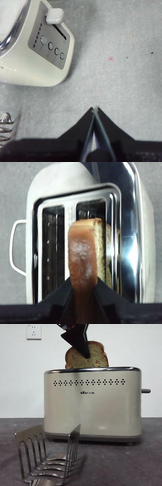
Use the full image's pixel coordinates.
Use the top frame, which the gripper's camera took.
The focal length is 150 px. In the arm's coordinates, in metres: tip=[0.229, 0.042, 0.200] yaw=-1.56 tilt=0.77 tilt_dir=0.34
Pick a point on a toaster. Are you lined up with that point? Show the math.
Toaster: pixel (27, 50)
Going straight down, the gripper lands at: (124, 124)
Offset right in the picture ≈ -0.119 m
Offset up in the picture ≈ 0.095 m
Picture right, in the arm's axes = (cos(yaw), sin(yaw)) = (cos(-1.56), sin(-1.56)) = (0.011, -1.000)
Picture up, in the arm's axes = (-sin(yaw), cos(yaw)) = (1.000, 0.011)
Move = offset right × picture right + offset up × picture up = -0.119 × (0.011, -1.000) + 0.095 × (1.000, 0.011) = (0.094, 0.120) m
New position = tip + move = (0.229, 0.042) + (0.094, 0.120) = (0.323, 0.162) m
Length of the move = √(0.094² + 0.120²) = 0.152 m
Lined up (within 0.02 m)? 0.152 ≥ 0.02, so no
